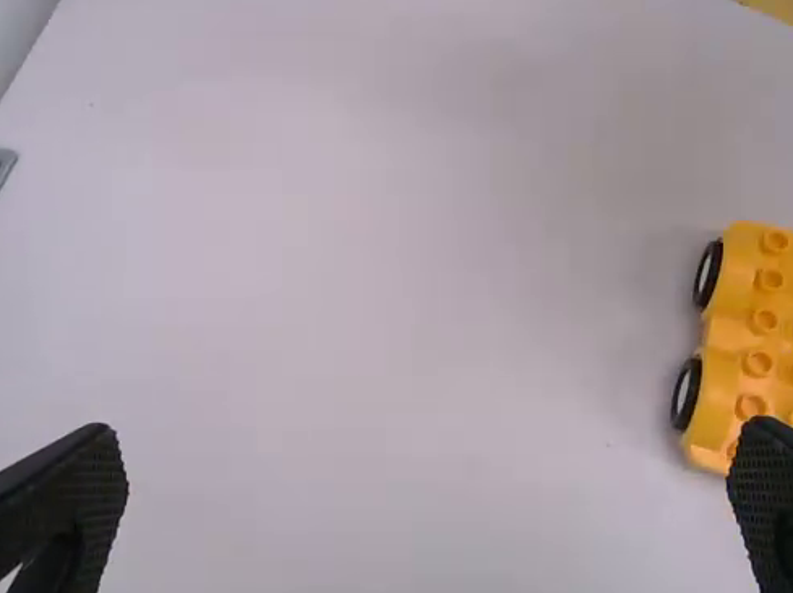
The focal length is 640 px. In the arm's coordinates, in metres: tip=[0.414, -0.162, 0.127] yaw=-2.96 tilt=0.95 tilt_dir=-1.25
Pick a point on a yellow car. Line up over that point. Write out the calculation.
Yellow car: pixel (792, 302)
Going straight down, the gripper lands at: (511, 512)
Error right in the image ≈ 0.109 m
Error up in the image ≈ 0.068 m
Image right, in the arm's axes = (cos(yaw), sin(yaw)) = (cos(-2.96), sin(-2.96)) = (-0.984, -0.181)
Image up, in the arm's axes = (-sin(yaw), cos(yaw)) = (0.181, -0.984)
Move = error right × image right + error up × image up = 0.109 × (-0.984, -0.181) + 0.068 × (0.181, -0.984) = (-0.095, -0.087) m
New position = tip + move = (0.414, -0.162) + (-0.095, -0.087) = (0.319, -0.249) m
Distance to move = √((-0.095)² + (-0.087)²) = 0.129 m
Lined up before the move (within 0.02 m)? 0.129 ≥ 0.02, so no
